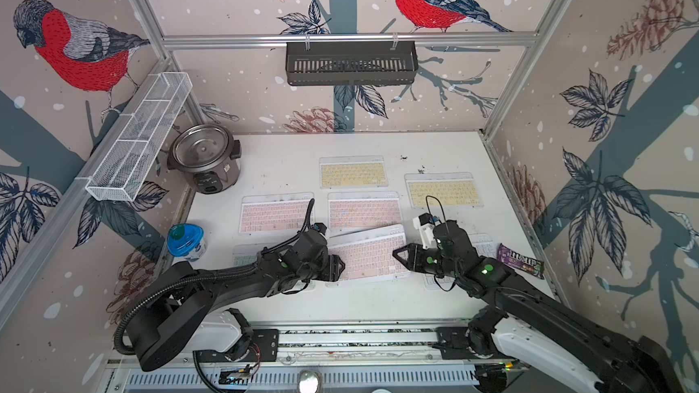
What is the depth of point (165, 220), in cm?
100.2
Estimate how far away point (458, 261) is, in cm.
61.9
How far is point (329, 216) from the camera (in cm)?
98.6
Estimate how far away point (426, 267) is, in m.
0.709
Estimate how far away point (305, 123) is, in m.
1.243
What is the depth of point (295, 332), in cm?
77.8
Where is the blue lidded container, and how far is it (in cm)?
(184, 239), 83.9 cm
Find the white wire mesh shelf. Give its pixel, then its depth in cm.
(164, 93), 92.6 cm
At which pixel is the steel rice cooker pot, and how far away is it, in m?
(212, 162), 0.918 m
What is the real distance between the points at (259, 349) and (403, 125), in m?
0.942
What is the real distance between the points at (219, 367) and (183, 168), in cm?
55.4
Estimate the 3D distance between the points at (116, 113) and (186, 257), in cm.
43.7
